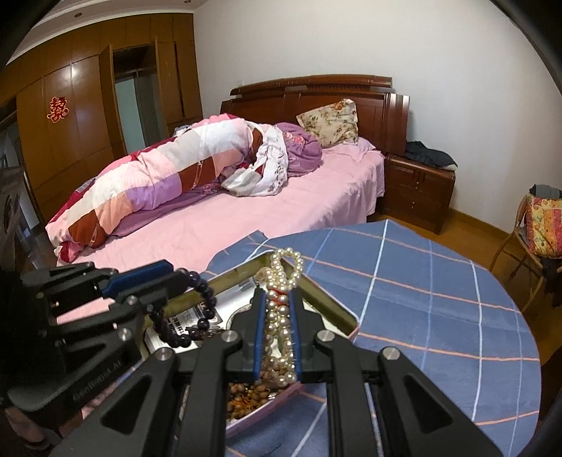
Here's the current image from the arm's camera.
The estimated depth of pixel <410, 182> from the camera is 123 centimeters.
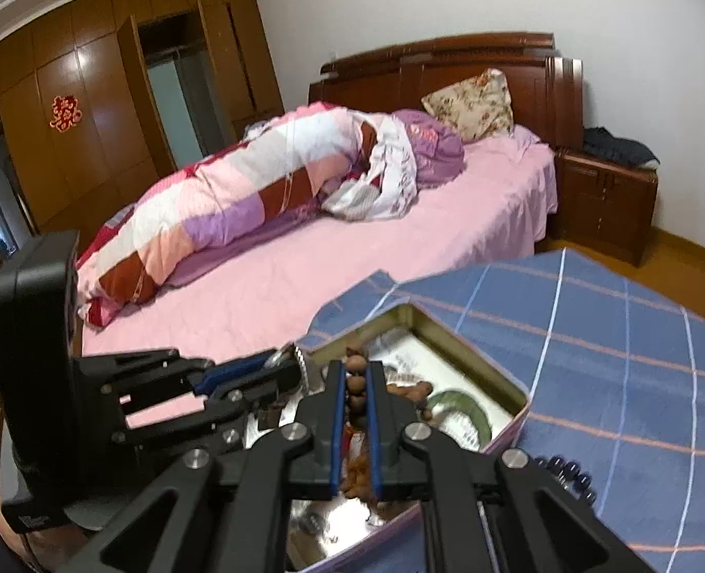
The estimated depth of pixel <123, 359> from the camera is 15 centimeters.
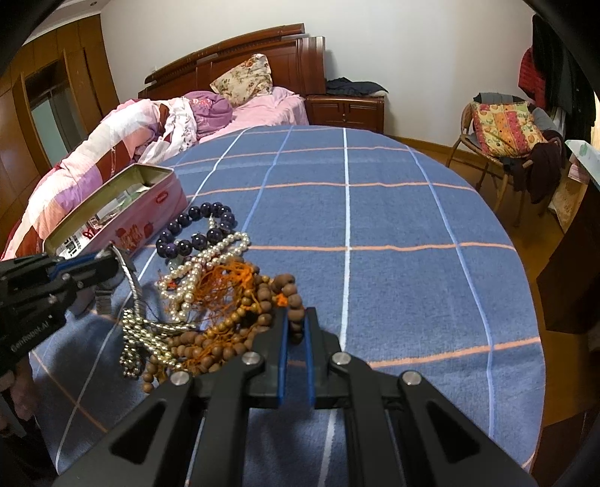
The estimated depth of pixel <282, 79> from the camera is 130 centimeters.
